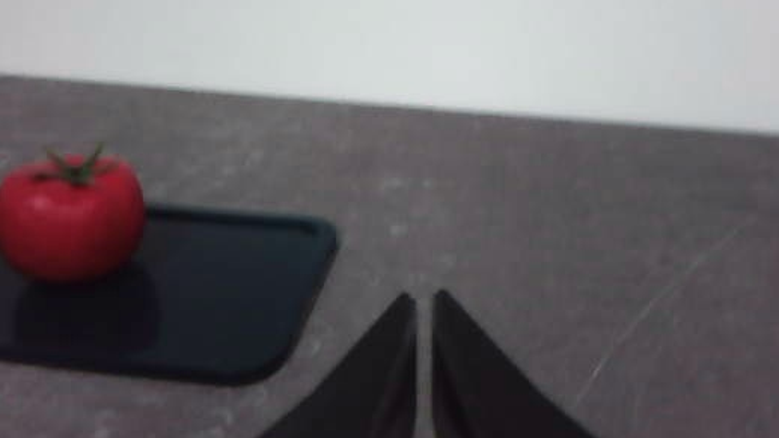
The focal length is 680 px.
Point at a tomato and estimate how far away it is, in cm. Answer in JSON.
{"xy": [68, 212], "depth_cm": 37.1}
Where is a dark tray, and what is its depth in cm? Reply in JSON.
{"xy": [213, 300], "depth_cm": 39.4}
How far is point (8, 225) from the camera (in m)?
0.370
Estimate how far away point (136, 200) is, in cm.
40.6
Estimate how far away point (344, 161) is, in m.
0.595
